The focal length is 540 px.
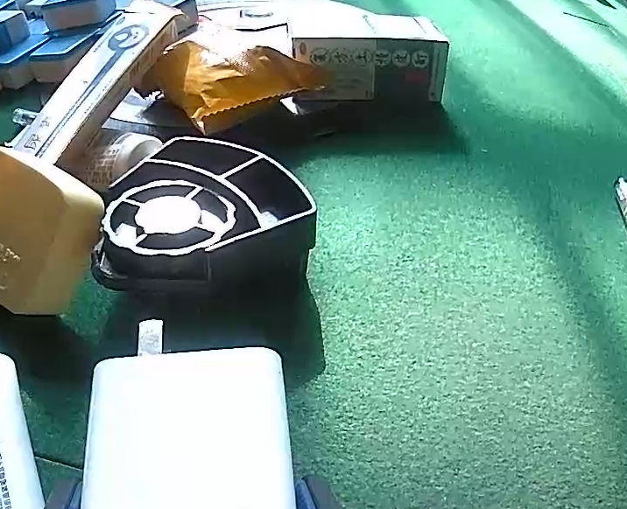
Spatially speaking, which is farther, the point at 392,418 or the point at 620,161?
the point at 620,161

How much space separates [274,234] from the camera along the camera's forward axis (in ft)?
0.502

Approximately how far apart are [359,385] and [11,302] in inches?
4.23

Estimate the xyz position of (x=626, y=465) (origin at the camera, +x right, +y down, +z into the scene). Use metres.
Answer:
(0.097, 0.055, 0.132)

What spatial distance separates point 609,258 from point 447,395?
102 millimetres

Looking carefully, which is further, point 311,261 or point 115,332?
point 311,261

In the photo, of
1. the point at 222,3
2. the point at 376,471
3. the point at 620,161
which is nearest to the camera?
the point at 376,471

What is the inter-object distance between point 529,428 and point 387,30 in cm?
18.8

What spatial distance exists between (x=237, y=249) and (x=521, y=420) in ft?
0.309

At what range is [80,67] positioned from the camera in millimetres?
216

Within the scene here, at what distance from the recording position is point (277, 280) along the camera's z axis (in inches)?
6.84

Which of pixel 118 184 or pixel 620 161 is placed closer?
pixel 118 184

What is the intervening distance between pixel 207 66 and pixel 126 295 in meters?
0.118

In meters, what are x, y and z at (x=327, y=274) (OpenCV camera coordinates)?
(0.005, 0.006, 0.177)

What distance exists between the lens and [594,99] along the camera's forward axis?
0.972 ft

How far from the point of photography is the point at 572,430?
5.52 inches

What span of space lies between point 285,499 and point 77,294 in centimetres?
10.9

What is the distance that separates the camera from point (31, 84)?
29.1 cm

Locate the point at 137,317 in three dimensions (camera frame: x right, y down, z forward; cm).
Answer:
(-5.5, 1.9, 16.1)

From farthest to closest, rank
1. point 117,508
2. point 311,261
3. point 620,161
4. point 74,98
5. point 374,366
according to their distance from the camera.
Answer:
point 620,161
point 74,98
point 311,261
point 374,366
point 117,508

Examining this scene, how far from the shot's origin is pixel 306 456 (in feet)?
0.431

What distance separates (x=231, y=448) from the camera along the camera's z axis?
4.03 inches

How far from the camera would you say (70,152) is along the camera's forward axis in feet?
0.620
